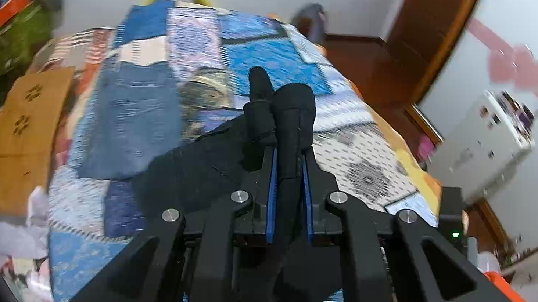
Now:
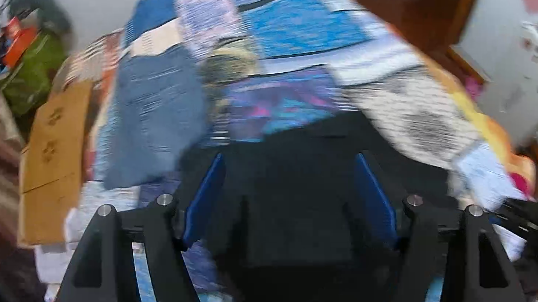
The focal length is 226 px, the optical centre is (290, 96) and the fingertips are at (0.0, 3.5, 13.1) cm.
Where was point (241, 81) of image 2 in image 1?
[213, 110]
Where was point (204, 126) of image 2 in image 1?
[176, 142]
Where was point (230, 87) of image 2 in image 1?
[203, 113]
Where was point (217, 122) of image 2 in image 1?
[188, 141]
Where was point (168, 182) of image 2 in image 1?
[136, 183]
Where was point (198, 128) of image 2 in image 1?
[171, 142]
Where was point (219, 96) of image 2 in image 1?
[193, 119]
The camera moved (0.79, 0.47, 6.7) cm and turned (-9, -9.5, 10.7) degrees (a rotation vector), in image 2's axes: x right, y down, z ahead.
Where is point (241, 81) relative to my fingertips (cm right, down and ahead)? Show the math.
Same point in image 1: (213, 110)
Lens distortion: too large to triangulate
Depth by eye ≈ 37.8 cm
Right of the camera = (x - centre x) × depth / focal length = (241 - 290) × 37.8 / 226 = -8.2 cm
Down from the camera = (y - centre y) × depth / focal length = (81 - 96) × 37.8 / 226 = -2.5 cm
From the fingertips = (right, down, depth) - fingertips = (-8.2, -2.5, 37.8) - (0.0, 3.5, 13.1) = (-8.2, -6.0, 24.7) cm
Would the fingertips close on that exact spot? no
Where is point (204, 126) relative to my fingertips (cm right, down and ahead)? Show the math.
Same point in image 1: (176, 142)
Lens distortion: too large to triangulate
Depth by eye ≈ 32.1 cm
Right of the camera ≈ -12.9 cm
Down from the camera ≈ 4.4 cm
From the fingertips = (right, down, depth) - fingertips = (-12.9, 4.4, 32.1) - (0.0, 3.5, 13.1) = (-12.9, 0.9, 19.0) cm
Would the fingertips close on that exact spot? no
